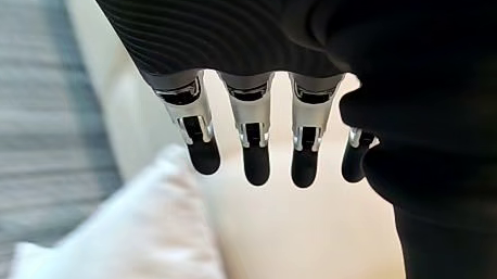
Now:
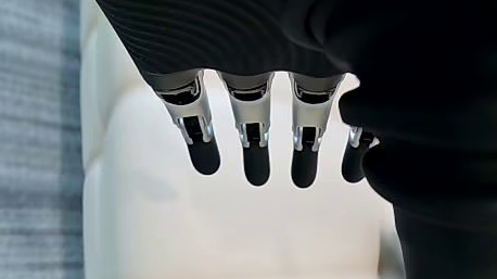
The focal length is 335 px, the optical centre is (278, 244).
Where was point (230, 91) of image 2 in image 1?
on the gripper
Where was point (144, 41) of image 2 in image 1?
on the gripper
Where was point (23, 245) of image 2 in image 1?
[63, 184]
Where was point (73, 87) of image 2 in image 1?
[64, 26]
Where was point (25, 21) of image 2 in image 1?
out of view
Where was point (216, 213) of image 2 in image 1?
hidden
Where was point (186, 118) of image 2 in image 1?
on the gripper
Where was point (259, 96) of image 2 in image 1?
on the gripper
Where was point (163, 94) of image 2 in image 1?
on the gripper
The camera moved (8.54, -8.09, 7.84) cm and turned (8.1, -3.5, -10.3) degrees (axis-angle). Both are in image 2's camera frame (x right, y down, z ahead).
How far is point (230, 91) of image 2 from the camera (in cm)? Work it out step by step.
In image 1: it moves with the camera, so can't triangulate
Depth: about 14.1 cm
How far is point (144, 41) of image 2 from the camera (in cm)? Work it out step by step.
In image 1: it moves with the camera, so can't triangulate
Depth: about 8.2 cm
